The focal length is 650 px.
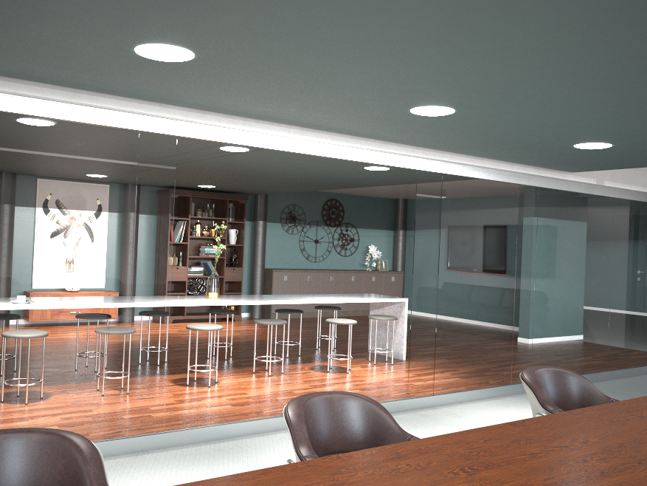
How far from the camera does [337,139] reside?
4544 mm

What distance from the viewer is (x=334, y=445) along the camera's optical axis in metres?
2.16

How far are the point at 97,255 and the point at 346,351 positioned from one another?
15.3 ft

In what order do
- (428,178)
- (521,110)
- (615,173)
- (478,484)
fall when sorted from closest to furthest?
(478,484), (521,110), (428,178), (615,173)

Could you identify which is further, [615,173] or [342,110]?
[615,173]

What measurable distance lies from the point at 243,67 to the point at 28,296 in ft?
5.59

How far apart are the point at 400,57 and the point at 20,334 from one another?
2403mm

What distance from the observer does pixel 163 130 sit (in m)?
3.85

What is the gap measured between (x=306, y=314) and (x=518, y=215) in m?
5.88

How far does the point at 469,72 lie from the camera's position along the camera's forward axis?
112 inches

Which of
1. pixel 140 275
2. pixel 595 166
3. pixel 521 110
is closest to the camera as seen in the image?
pixel 521 110

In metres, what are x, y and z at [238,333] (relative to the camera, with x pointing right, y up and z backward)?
(-1.16, -1.24, -8.94)

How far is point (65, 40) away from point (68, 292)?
1.50 m

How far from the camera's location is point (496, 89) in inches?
123

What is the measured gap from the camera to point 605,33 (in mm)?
2289

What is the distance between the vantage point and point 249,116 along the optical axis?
4.02 meters

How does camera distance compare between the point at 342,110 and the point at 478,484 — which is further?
the point at 342,110

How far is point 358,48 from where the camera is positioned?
256 cm

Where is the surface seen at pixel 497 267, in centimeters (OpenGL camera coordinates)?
(151, -21, -574)

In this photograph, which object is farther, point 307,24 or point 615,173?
point 615,173

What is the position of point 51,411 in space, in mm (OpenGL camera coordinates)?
(-1481, -913, -3528)

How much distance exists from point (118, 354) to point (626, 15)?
3027 mm

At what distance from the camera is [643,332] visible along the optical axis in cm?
723
